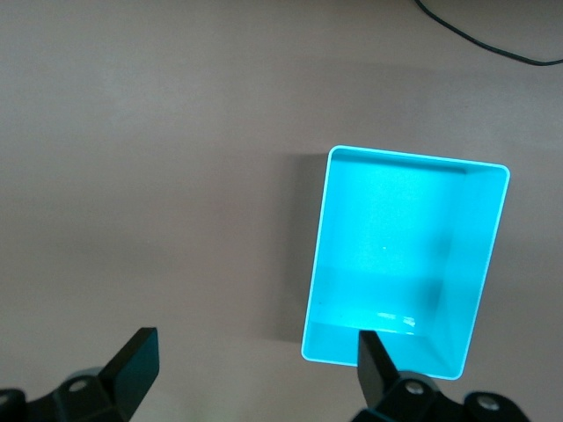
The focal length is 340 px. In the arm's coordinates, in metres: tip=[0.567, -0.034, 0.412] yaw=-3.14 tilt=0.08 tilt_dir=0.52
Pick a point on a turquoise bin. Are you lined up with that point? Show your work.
Turquoise bin: at (409, 221)
Going straight down, the gripper lands at: (291, 211)
Gap right in the picture ≈ 0.186 m
Gap up in the picture ≈ -0.016 m
Picture right, in the arm's axes = (cos(yaw), sin(yaw)) = (cos(-3.14), sin(-3.14)) = (-1.000, -0.002)
Picture up, in the arm's axes = (-sin(yaw), cos(yaw)) = (0.002, -1.000)
Move = gap right × picture right + gap up × picture up = 0.186 × (-1.000, -0.002) + (-0.016) × (0.002, -1.000) = (-0.186, 0.016) m
Goal = tip + move = (0.567, -0.034) + (-0.186, 0.016) = (0.381, -0.018) m
Length of the move = √((-0.186)² + 0.016²) = 0.187 m
Lined up (within 0.02 m)? 0.187 ≥ 0.02, so no
